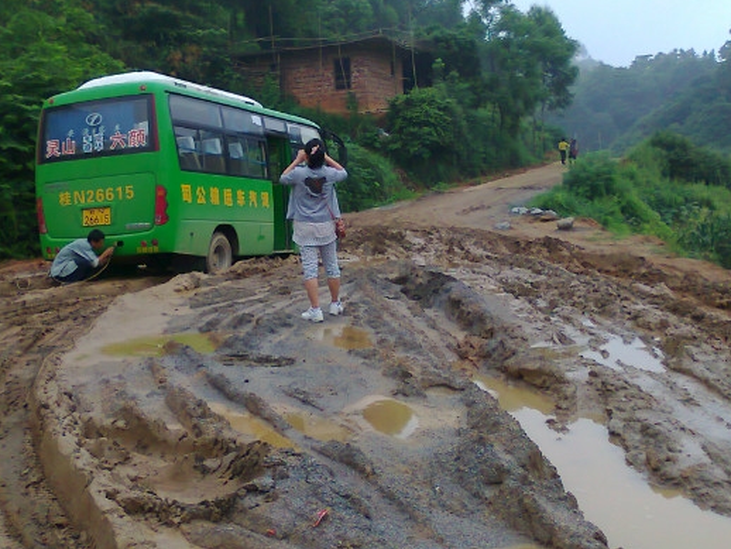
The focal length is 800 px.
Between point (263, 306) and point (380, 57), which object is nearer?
point (263, 306)

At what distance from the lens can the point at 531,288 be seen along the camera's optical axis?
9.19m

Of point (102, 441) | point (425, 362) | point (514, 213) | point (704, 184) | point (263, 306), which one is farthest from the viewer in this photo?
point (704, 184)

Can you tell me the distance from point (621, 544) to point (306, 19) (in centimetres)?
3695

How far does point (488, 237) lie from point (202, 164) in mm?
6979

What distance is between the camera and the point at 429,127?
33.3 metres

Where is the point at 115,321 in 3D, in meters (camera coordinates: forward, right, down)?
(6.75, -2.17, 0.40)

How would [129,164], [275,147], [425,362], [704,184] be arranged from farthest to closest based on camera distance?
[704,184], [275,147], [129,164], [425,362]

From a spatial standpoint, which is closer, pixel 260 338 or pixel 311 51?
pixel 260 338

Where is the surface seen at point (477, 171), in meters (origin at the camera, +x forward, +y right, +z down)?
(38.26, 5.29, -4.91)

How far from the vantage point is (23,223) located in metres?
12.8

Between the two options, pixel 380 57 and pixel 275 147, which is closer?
pixel 275 147

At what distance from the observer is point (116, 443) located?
150 inches

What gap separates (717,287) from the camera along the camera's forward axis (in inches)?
409

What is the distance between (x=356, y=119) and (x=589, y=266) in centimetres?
2251

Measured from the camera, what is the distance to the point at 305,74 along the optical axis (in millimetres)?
34882

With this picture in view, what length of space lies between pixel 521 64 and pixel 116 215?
36052 mm

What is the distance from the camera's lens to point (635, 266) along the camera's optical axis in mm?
12573

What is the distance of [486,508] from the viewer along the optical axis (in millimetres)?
3467

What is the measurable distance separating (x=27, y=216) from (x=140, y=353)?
329 inches

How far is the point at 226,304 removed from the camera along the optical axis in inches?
301

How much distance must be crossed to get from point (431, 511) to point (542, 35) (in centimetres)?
4337

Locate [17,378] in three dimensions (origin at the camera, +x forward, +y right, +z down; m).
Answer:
(5.03, -2.26, 0.68)
